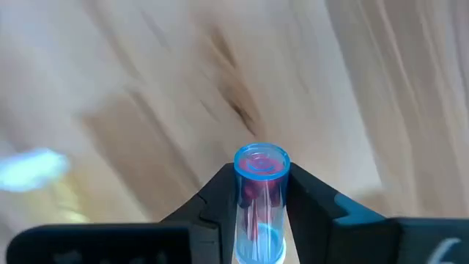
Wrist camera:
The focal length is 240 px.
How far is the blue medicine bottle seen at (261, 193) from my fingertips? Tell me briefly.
That's about 0.021 m.
